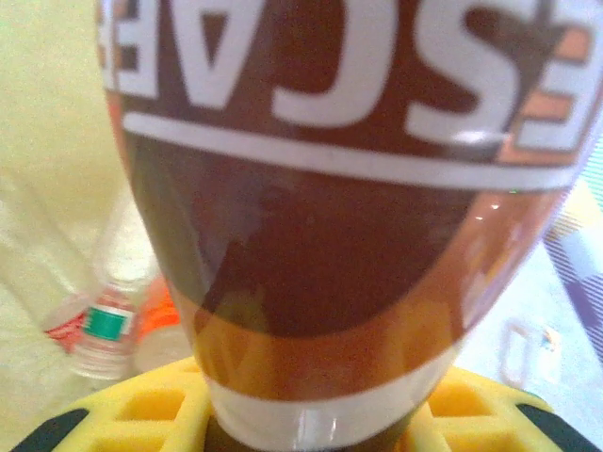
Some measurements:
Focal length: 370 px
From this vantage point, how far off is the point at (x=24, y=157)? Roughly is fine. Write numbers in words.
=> two hundred sixty-seven millimetres
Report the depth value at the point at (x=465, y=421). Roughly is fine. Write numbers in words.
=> fifty-seven millimetres
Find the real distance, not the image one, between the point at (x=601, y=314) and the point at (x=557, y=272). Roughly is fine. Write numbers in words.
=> one hundred eighteen millimetres
